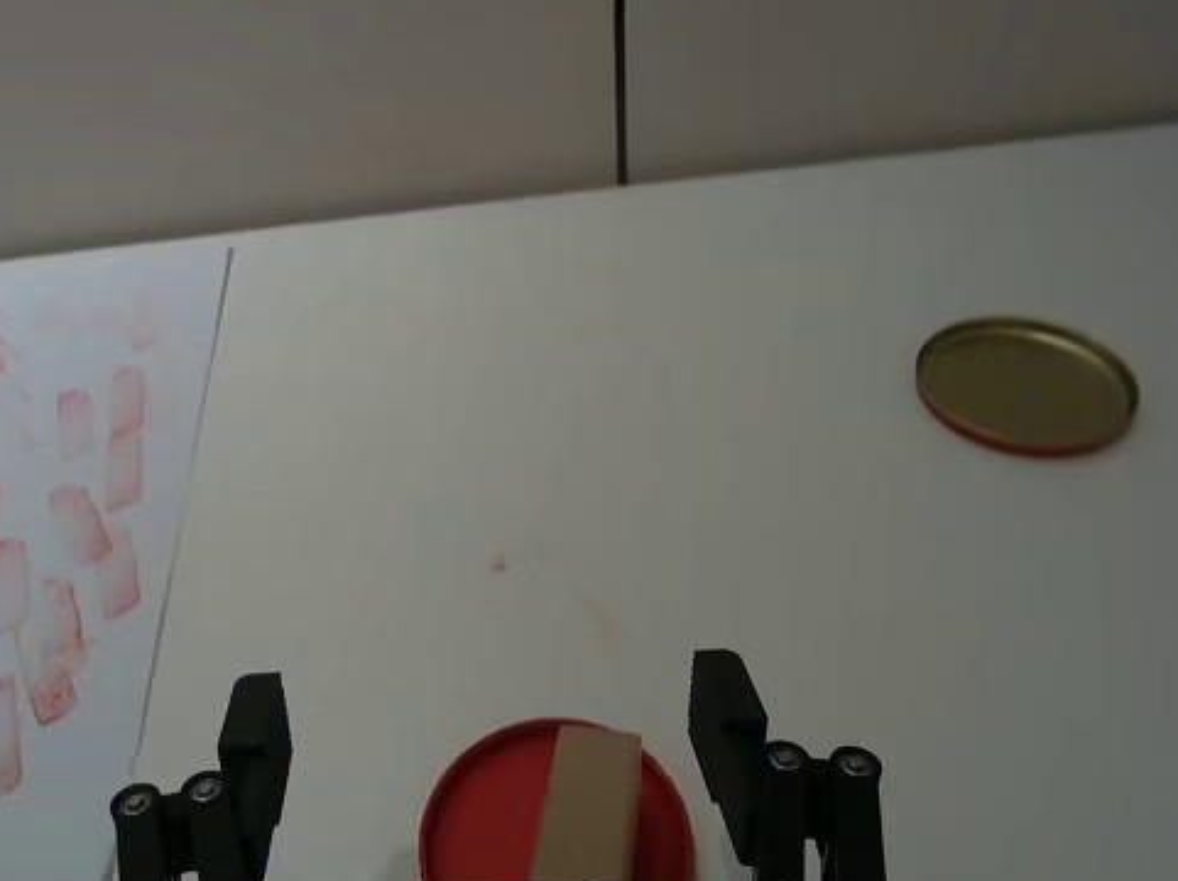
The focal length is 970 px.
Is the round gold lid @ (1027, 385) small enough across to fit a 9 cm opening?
yes
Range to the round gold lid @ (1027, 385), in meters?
0.321 m
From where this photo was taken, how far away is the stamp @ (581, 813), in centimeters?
21.2 cm
